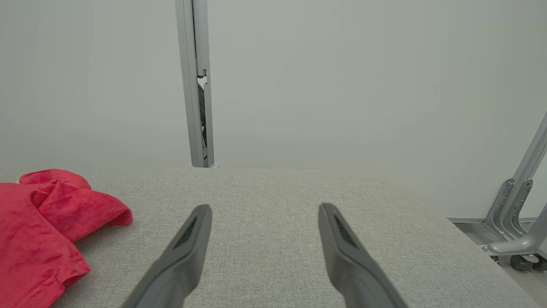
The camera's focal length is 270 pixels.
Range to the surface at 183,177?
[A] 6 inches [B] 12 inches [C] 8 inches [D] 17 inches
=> D
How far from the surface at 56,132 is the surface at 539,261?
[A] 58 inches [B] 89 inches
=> A
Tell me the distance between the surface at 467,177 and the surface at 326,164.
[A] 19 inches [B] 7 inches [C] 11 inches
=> A
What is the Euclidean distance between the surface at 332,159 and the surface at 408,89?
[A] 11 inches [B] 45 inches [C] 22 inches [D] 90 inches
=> A
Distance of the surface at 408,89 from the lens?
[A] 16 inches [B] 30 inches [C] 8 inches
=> B
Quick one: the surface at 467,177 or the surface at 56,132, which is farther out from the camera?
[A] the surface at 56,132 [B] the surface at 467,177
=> B
